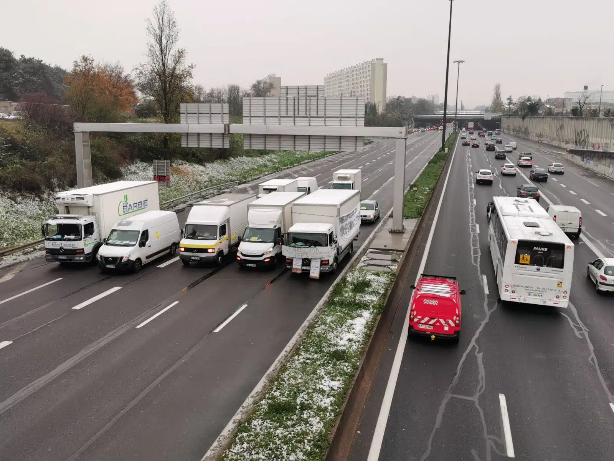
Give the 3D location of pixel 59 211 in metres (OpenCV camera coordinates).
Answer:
(-11.27, -0.87, 22.66)

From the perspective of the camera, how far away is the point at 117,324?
15.8 metres

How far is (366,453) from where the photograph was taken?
30.9 feet

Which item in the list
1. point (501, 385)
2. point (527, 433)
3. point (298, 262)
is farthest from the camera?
point (298, 262)

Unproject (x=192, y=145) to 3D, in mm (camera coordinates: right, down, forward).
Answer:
(-7223, -5353, 31469)

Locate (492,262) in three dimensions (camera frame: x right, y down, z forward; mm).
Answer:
(8276, 1443, 22141)

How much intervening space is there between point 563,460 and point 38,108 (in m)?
41.4

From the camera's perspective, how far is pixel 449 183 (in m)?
49.4

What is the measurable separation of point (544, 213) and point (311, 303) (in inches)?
407

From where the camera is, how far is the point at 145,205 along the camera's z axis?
1051 inches

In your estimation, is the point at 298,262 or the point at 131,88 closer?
the point at 298,262

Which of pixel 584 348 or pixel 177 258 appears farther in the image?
pixel 177 258

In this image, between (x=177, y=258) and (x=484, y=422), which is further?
(x=177, y=258)

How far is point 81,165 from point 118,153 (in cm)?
1328

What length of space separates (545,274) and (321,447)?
431 inches

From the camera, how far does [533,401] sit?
11.4 meters

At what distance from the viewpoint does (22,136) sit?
3500 cm

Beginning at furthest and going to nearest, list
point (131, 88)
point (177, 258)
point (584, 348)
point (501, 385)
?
point (131, 88) → point (177, 258) → point (584, 348) → point (501, 385)

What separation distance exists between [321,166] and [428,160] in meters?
16.7

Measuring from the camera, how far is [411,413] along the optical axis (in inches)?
425

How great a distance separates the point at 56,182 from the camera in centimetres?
3409

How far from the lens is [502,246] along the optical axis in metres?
18.3

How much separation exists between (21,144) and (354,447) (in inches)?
1327
